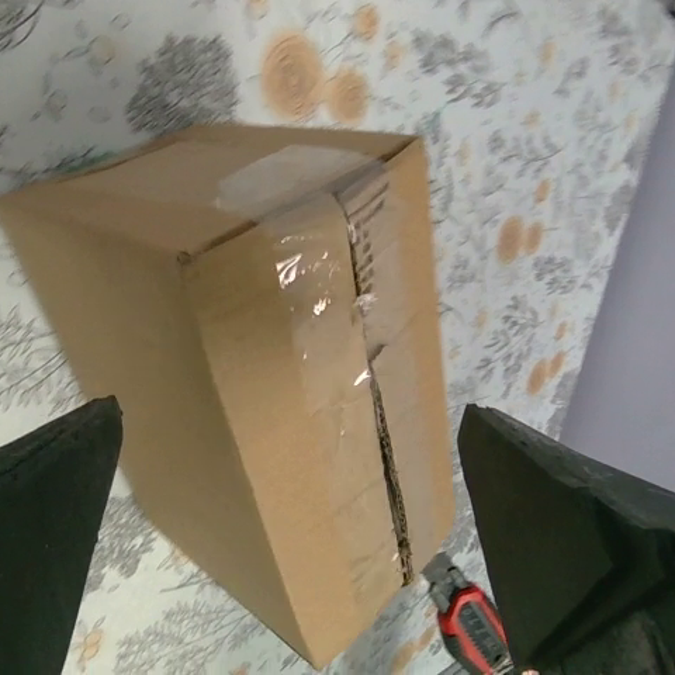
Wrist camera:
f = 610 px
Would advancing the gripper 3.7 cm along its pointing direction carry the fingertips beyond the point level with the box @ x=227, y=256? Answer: yes
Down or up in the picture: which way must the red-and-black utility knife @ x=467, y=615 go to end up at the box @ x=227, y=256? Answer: up
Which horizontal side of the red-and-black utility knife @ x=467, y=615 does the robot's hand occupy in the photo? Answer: left
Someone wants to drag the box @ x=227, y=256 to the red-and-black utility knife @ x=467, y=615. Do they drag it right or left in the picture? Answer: right
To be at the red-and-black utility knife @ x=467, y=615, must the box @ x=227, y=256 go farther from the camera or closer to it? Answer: farther
